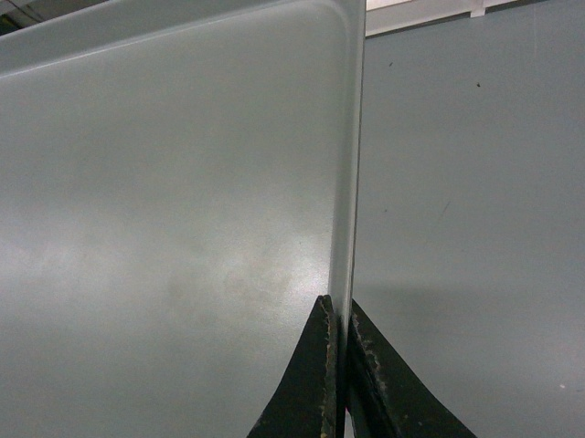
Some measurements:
Quick sanity check: point 330,234 more than 6 cm out from the camera?
Answer:
yes
Is it point 274,109 or point 244,315 that's closer to the camera?
Answer:
point 244,315
From the camera's point of view, which is nearer: point 132,93 or point 255,155?
Answer:
point 255,155
Depth to point 246,415, please.
Answer:
10.6 cm
